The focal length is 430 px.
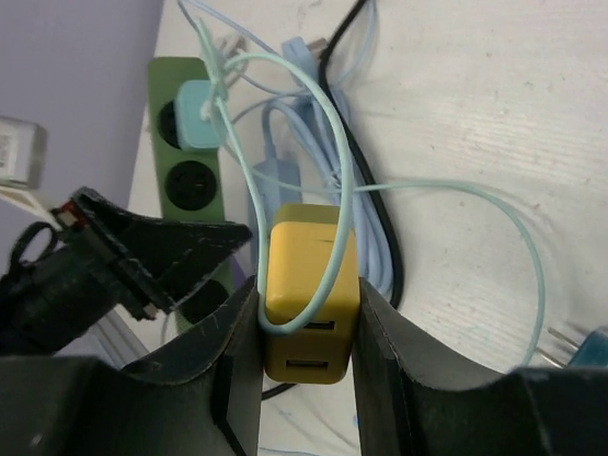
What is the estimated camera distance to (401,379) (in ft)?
0.227

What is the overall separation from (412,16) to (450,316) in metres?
0.207

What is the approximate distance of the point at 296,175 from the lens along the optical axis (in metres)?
0.371

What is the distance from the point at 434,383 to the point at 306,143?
11.08 inches

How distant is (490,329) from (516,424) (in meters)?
0.238

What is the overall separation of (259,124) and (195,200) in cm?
13.4

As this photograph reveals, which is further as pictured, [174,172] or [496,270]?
[174,172]

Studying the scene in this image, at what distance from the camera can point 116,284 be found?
28.0 cm

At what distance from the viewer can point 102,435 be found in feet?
0.144

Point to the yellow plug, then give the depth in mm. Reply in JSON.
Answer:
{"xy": [305, 250], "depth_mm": 127}

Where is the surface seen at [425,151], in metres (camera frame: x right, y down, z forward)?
(0.082, -0.051, 0.288)

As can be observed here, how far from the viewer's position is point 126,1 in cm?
59.8

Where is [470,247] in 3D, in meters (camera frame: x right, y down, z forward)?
(0.102, 0.012, 0.262)

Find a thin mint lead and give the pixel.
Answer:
[342, 143]

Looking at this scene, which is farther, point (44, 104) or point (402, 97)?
point (44, 104)

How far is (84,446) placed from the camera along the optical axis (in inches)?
1.59

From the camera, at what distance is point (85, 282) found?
282 millimetres

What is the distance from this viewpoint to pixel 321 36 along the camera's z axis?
1.201 ft

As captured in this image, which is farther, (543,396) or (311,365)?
(311,365)
